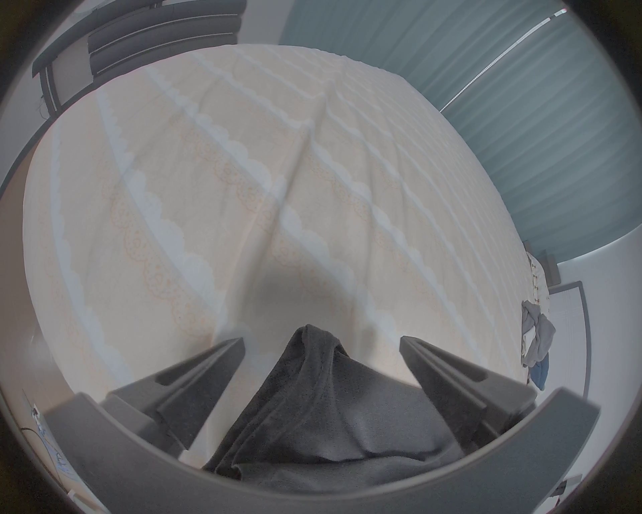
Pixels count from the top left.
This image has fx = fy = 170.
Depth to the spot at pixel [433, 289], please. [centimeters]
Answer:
16.5
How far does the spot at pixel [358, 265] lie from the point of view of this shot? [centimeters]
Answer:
13.3
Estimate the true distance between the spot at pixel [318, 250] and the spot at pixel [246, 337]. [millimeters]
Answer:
73
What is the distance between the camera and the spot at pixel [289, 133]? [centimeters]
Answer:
14.6
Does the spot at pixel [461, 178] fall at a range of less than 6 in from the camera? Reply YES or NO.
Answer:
NO.
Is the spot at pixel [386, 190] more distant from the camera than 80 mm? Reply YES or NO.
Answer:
YES.
